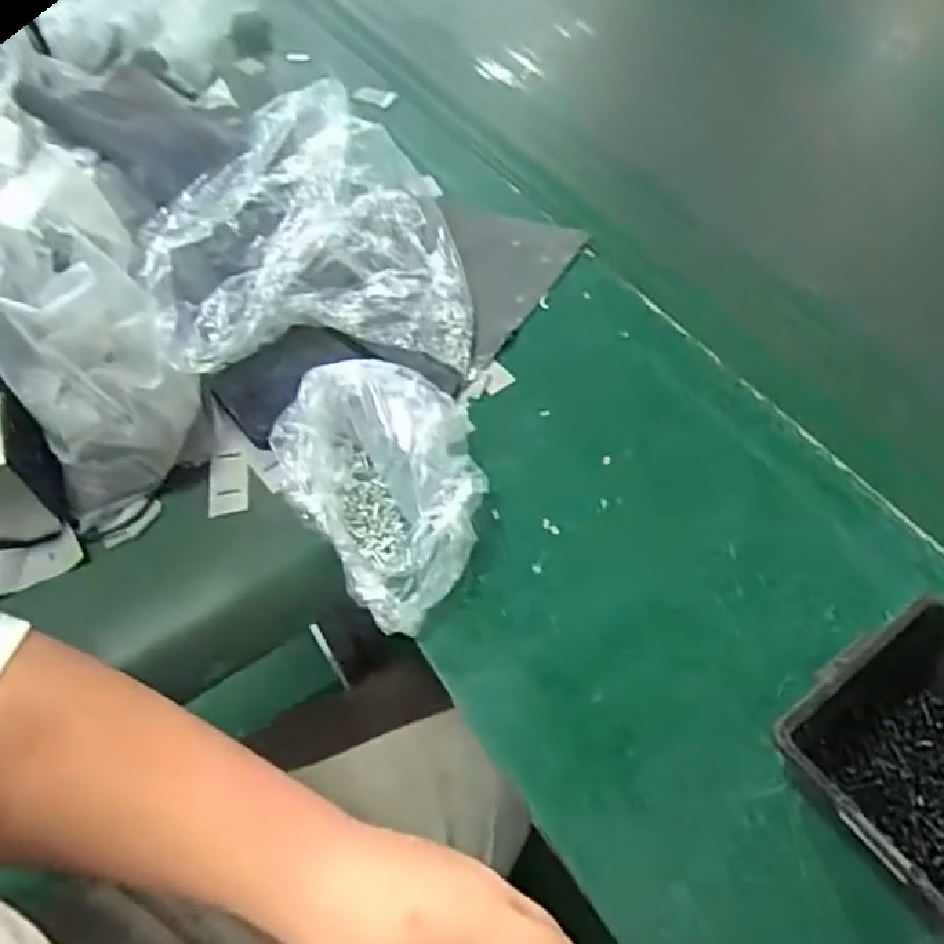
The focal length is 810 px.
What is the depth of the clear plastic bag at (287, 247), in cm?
56.9
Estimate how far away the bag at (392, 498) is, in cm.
48.9
